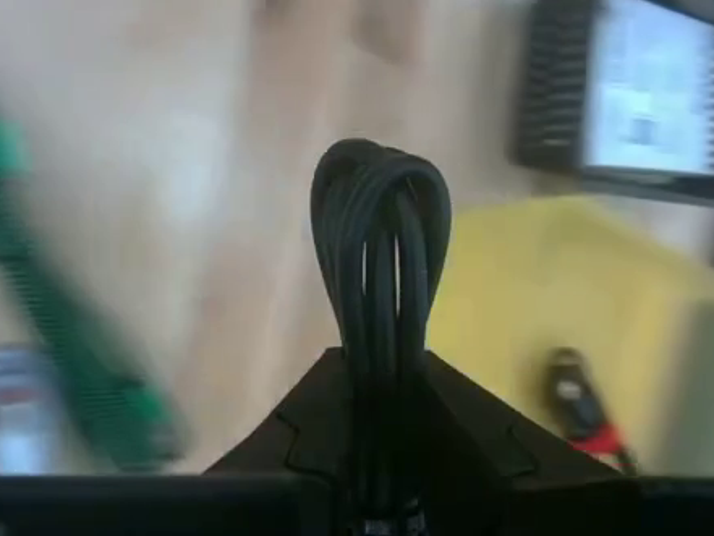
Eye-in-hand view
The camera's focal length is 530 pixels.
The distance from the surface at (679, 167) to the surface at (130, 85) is 29 cm.
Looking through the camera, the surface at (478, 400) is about 8 cm away.
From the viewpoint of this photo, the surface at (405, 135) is 25 cm away.
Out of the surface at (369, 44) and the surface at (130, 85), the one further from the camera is the surface at (369, 44).
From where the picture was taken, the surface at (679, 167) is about 30 cm away.
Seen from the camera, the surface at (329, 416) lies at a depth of 7 cm.
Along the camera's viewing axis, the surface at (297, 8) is 21 cm out.
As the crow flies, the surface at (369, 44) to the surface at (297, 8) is 4 cm.
